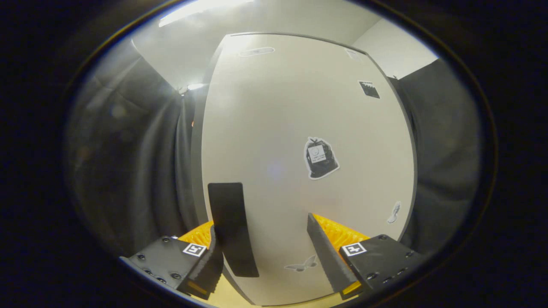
Check whether the distance from the camera to pixel (351, 246) exceeds 4 cm. (yes/no) Answer: Yes.
How far does pixel (339, 250) sit from pixel (332, 226) (centimeters)? Answer: 4.3
Along the viewing direction, how far away is pixel (213, 243) (centimeters)? Answer: 8.1
how far away is pixel (213, 243) from pixel (328, 232)
Measure in centimeters. Answer: 9.7
Quick one: depth of pixel (335, 255) (centimeters)? Answer: 6.6
What distance is pixel (339, 250) from the camera at (centimeters)? Answer: 6.8
Tell me the distance between the camera and pixel (328, 232). Measure in centimeters. Answer: 10.3
